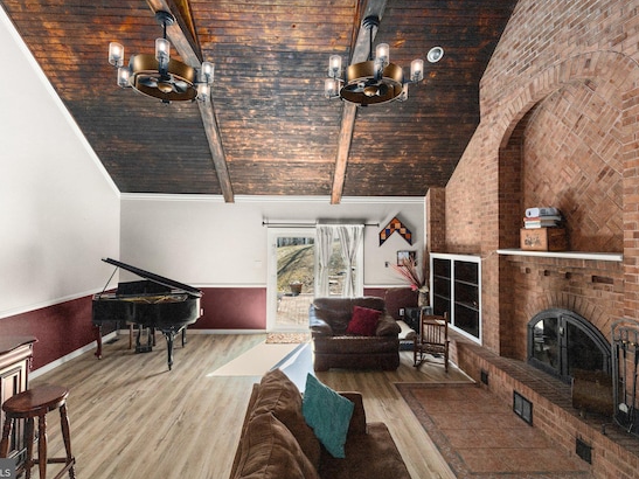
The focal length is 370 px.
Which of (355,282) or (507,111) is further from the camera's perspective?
(355,282)

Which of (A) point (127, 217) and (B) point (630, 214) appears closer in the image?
(B) point (630, 214)

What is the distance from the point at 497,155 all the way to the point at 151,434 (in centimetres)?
474

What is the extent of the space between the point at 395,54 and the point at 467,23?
0.85m

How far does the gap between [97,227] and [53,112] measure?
188cm

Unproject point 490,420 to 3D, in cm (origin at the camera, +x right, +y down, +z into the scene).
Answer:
(165, 175, 362)

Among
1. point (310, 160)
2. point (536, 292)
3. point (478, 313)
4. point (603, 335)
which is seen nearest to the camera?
point (603, 335)

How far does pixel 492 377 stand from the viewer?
4203mm

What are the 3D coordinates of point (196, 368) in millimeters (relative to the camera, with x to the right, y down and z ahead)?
(-1681, 1763, 4958)

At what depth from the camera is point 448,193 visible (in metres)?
6.46

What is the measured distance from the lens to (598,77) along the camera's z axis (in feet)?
10.2

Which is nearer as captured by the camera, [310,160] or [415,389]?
[415,389]

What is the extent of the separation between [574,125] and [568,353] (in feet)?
7.18

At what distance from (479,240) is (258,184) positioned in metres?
3.71

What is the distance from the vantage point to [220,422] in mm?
3523

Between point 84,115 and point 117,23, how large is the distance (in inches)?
61.4

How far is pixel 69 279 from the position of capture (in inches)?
200

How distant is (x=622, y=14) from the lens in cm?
280

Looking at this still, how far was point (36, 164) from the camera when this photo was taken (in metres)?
4.35

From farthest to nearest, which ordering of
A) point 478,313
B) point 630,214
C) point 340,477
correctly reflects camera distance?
1. point 478,313
2. point 630,214
3. point 340,477

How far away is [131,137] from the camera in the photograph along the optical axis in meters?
5.38

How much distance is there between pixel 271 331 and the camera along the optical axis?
684cm

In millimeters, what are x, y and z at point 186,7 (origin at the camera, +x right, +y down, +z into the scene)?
(-1450, -2519, 3892)
